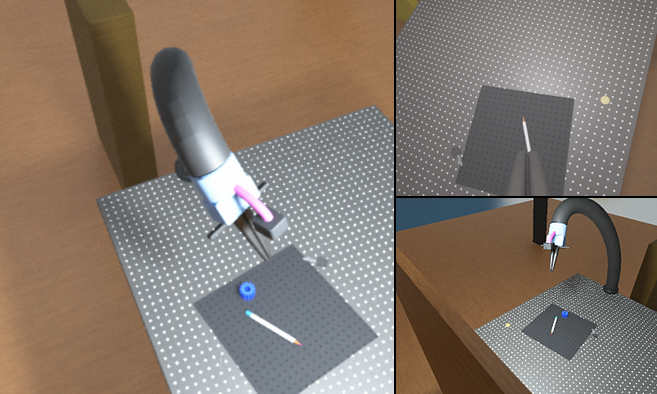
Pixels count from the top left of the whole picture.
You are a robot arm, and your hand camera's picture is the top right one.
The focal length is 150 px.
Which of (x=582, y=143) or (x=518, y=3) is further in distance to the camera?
(x=518, y=3)

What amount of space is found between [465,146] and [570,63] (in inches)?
15.03

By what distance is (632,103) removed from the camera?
0.387 metres

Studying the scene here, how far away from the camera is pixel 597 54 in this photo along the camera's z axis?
0.433m

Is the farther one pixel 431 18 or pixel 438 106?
pixel 431 18

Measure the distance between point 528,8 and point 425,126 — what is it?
0.500 m

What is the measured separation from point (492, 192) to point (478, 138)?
0.139 m

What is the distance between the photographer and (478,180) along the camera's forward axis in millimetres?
387

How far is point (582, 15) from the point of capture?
1.552ft

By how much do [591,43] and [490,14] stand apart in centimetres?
35.3

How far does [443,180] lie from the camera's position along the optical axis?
39.8cm

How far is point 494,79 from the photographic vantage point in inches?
17.93

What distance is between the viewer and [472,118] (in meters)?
0.432

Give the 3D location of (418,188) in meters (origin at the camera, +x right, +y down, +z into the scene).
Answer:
(-0.292, 0.244, 0.401)

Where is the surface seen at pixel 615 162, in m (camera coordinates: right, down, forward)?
(0.213, 0.154, 0.358)

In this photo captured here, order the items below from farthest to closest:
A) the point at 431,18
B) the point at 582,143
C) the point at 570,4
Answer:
the point at 431,18 > the point at 570,4 > the point at 582,143

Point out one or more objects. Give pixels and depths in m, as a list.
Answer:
- coin (605,100): 0.396 m
- pencil (526,135): 0.393 m
- key (456,154): 0.408 m

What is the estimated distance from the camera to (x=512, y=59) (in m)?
0.464
